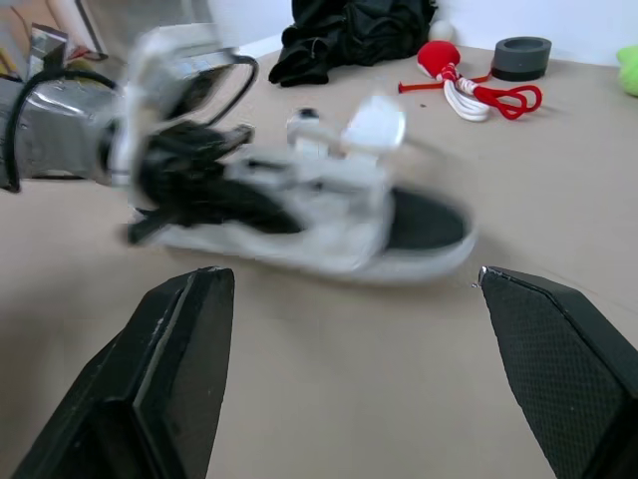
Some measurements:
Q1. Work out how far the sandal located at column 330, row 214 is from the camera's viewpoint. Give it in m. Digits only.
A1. 0.247

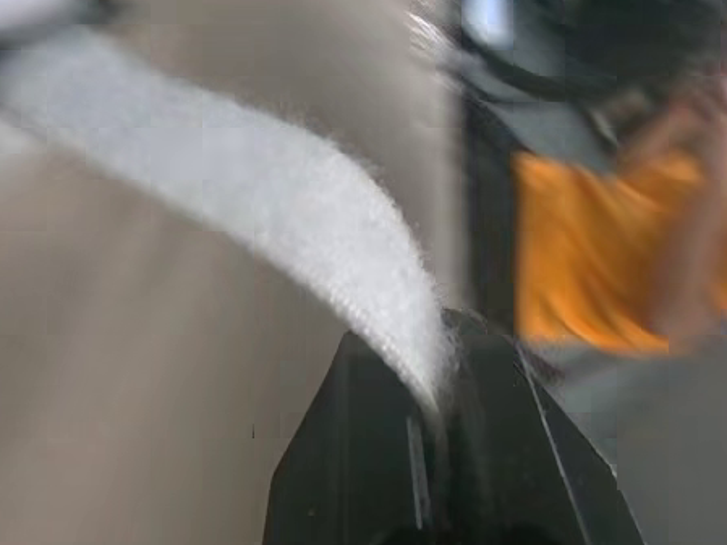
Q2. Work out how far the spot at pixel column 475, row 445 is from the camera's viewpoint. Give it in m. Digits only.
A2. 0.063

